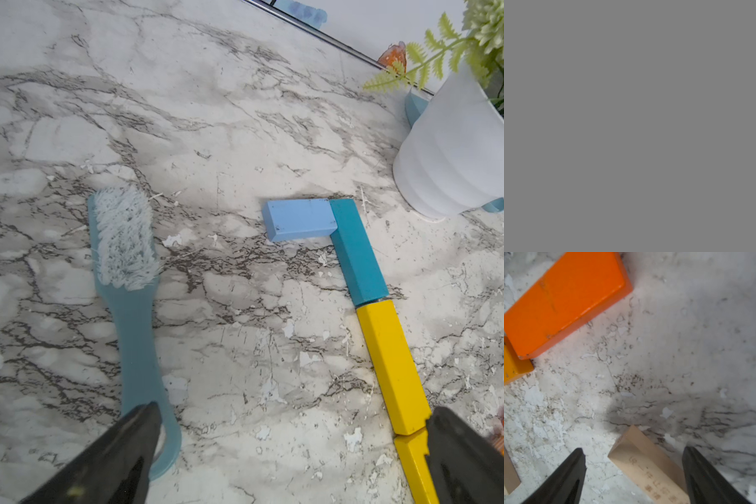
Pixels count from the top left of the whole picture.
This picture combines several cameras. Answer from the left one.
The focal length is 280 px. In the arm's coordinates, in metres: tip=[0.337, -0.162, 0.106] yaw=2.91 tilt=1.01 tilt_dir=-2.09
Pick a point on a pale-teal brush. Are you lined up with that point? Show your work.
Pale-teal brush: at (139, 314)
Spot straight below the gripper: (224, 415)
Error right in the image ~ -0.058 m
Error up in the image ~ 0.050 m
Image right, in the arm's axes = (cos(yaw), sin(yaw)) = (cos(2.91), sin(2.91)) = (-0.973, 0.230)
Image up, in the arm's axes = (-sin(yaw), cos(yaw)) = (-0.230, -0.973)
Move = error right * image right + error up * image up = -0.058 * (-0.973, 0.230) + 0.050 * (-0.230, -0.973) = (0.045, -0.062) m
New position = tip + move = (0.337, -0.162) + (0.045, -0.062) = (0.382, -0.224) m
Distance to move = sqrt(0.045**2 + (-0.062)**2) = 0.077 m
Lined up (within 0.02 m)? 0.077 >= 0.02, so no
